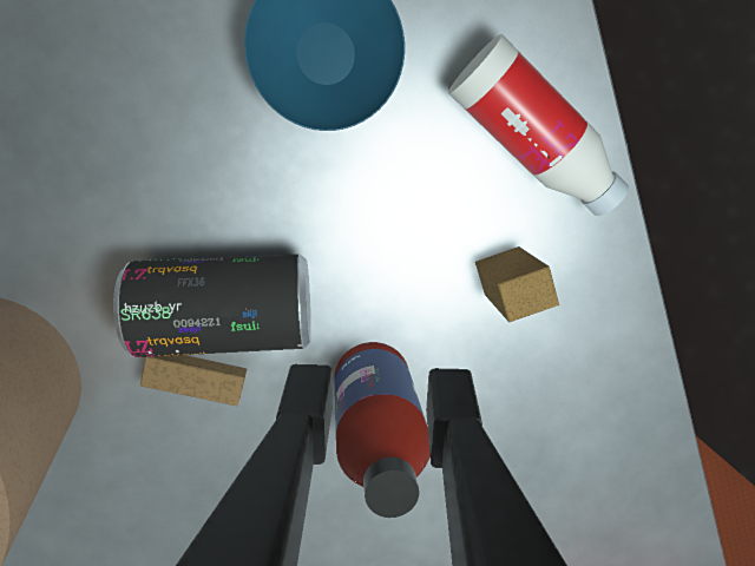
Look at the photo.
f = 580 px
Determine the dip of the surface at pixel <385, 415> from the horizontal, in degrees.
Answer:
61
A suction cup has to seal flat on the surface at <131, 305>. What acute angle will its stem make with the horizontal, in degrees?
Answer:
69
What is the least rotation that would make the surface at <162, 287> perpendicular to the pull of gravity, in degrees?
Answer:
41
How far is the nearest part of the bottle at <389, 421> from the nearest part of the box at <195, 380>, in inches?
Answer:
2.7
